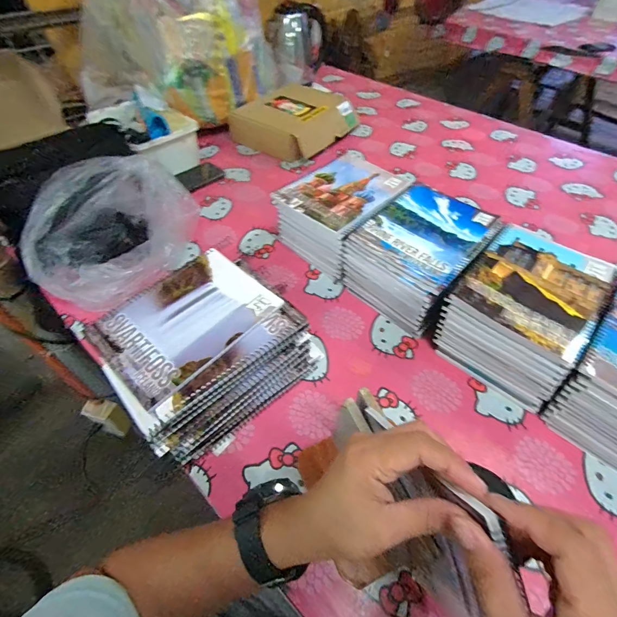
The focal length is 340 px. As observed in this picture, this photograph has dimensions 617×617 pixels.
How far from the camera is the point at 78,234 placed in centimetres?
60.1

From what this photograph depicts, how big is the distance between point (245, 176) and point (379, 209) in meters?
0.427

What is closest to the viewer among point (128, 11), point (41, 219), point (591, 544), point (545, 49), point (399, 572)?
point (591, 544)

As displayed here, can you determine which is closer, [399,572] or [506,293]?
[399,572]

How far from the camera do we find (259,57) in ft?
3.027

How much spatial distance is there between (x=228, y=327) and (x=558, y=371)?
391 mm

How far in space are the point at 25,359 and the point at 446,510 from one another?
31.77 inches

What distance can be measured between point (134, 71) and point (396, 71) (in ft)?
4.982

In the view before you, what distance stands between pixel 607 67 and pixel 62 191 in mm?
2067

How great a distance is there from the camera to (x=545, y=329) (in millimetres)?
407

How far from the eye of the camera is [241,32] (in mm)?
854

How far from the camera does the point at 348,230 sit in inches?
20.38

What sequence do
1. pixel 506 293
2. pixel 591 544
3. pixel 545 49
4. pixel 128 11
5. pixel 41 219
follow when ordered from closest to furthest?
1. pixel 591 544
2. pixel 506 293
3. pixel 41 219
4. pixel 128 11
5. pixel 545 49

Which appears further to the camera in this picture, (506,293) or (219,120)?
(219,120)

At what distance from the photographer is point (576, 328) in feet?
1.339

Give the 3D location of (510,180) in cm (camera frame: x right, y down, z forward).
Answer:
(48.6, -30.9, 82.2)

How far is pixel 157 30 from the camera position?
80.0 centimetres

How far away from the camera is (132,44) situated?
30.61 inches

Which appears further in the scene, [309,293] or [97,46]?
[97,46]

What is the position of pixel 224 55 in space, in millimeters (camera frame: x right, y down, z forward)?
(-207, -620, 838)

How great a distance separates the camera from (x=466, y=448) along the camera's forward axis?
432 mm

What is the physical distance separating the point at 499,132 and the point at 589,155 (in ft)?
0.767

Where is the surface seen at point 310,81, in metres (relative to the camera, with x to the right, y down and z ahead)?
(0.009, -0.799, 1.206)
